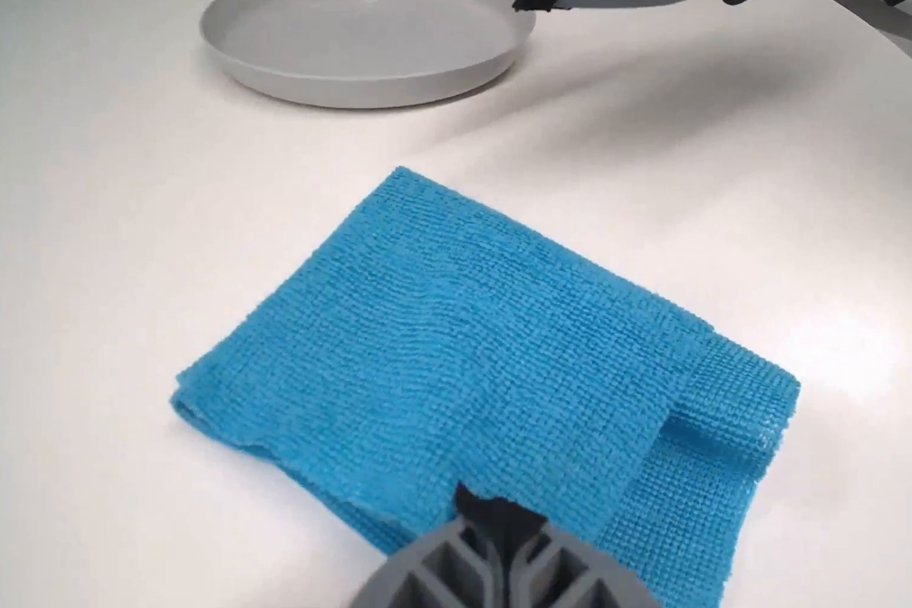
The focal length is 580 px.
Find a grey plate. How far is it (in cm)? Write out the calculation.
Location: (359, 33)
Opposite edges: (205, 40), (533, 24)
Size in pixels = sqrt((533 - 205)^2 + (40 - 24)^2) = 328 px
Real size: about 18.2 cm
Distance from the camera = focal length * real size / size in pixels = 580 * 18.2 / 328 = 32.2 cm
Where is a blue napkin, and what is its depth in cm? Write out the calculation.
Location: (440, 348)
Opposite edges: (273, 293), (736, 537)
Size in pixels = sqrt((736 - 273)^2 + (537 - 293)^2) = 523 px
Real size: about 15.1 cm
Distance from the camera = focal length * real size / size in pixels = 580 * 15.1 / 523 = 16.7 cm
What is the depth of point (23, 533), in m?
0.137
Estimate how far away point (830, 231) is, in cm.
24.9
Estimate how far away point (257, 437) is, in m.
0.152
